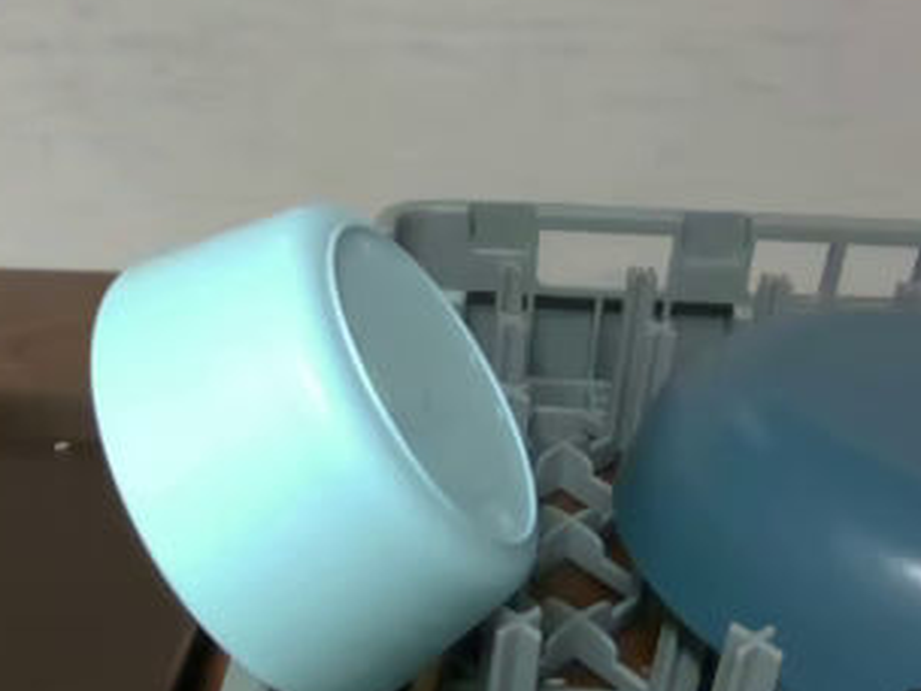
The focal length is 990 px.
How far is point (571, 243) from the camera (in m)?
0.48
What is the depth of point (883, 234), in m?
0.43
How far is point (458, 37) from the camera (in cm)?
54.8
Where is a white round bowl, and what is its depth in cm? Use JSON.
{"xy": [316, 456], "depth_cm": 18.5}
